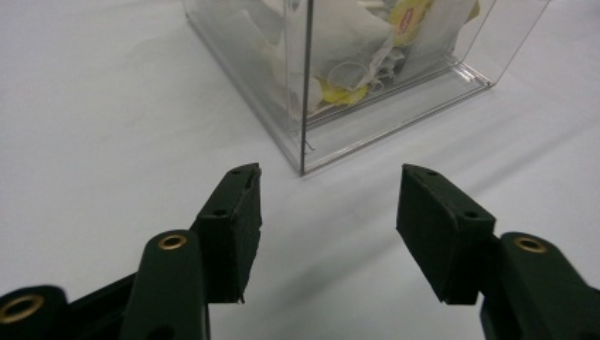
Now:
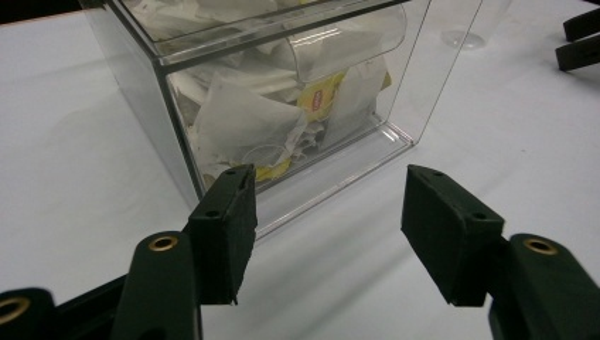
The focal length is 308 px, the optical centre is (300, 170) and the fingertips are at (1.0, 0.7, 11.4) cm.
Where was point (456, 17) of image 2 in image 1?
out of view
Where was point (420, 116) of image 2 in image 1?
[497, 62]
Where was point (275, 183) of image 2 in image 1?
[349, 111]
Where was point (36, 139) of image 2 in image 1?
[112, 62]
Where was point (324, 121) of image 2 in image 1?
[407, 47]
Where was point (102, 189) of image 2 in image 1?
[178, 109]
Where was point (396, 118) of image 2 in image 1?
[472, 60]
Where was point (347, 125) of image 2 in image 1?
[424, 59]
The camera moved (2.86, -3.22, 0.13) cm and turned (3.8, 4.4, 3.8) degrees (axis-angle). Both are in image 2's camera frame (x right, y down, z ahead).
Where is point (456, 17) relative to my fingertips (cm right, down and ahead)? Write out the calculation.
Same point in image 1: out of view, so can't triangulate
Depth by eye ≈ 15.1 cm
Right of the camera = (x - centre x) · depth / focal length = (456 - 300) · 15.1 / 308 = 7.6 cm
Down from the camera = (y - centre y) · depth / focal length = (17 - 170) · 15.1 / 308 = -7.5 cm
Offset = (right, down, depth) - fingertips = (7.6, -7.5, 15.1) - (1.0, 0.7, 11.4) = (6.6, -8.2, 3.7) cm
Between the fingers? no
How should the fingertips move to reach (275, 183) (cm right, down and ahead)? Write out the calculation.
Same point in image 1: (349, 111)
Lens distortion: small
Corrected for the turn = (349, 111) rotated by (-3.8, -4.4, -3.8) degrees = (321, 130)
Disparity in y = 130 - 183 = -53 px
Pixels from centre = 130 - 170 = -40 px
Depth = (focal length · move down - pixels from centre · move ahead) / disparity = (308 · (-3.22) - (-40) · 0.13) / (-53) = (-991.76 - (-5.2)) / (-53) = -986.56 / (-53) = 18.6 cm
Right of the camera = (x - centre x) · depth / focal length = (275 - 300) · 18.6 / 308 = -1.5 cm
Down from the camera = (y - centre y) · depth / focal length = (183 - 170) · 18.6 / 308 = 0.8 cm
Offset = (right, down, depth) - fingertips = (-1.5, 0.8, 18.6) - (1.0, 0.7, 11.4) = (-2.5, 0.1, 7.2) cm
Between the fingers? no
